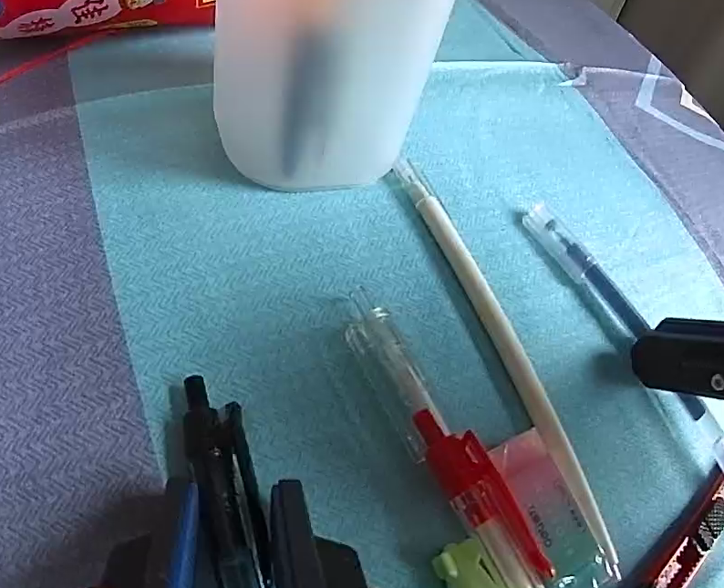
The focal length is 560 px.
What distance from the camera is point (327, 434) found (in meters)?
0.140

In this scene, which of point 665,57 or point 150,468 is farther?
point 665,57

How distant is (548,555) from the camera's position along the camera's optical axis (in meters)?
0.125

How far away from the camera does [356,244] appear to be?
7.09 inches

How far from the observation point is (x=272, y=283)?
16.3 centimetres

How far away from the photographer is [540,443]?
0.472 feet

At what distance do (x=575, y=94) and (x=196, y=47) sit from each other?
19.8 cm

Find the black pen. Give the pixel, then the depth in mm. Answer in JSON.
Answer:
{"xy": [239, 555], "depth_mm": 111}

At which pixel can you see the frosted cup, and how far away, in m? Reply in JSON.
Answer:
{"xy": [335, 54], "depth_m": 0.145}

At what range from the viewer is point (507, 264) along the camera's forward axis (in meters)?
0.192

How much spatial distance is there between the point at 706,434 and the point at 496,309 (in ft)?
0.320

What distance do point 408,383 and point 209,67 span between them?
0.523 ft

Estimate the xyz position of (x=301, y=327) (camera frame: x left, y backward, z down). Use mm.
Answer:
(17, -157, 9)

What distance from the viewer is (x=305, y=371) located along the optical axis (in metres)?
0.149

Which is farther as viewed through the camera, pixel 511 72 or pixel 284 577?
pixel 511 72

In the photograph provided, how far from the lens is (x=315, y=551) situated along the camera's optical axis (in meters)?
0.090

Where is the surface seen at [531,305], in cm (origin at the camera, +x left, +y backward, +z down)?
(-5.8, -18.4, 0.3)

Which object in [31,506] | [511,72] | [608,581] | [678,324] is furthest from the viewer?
[511,72]

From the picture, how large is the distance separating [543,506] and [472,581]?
29 mm
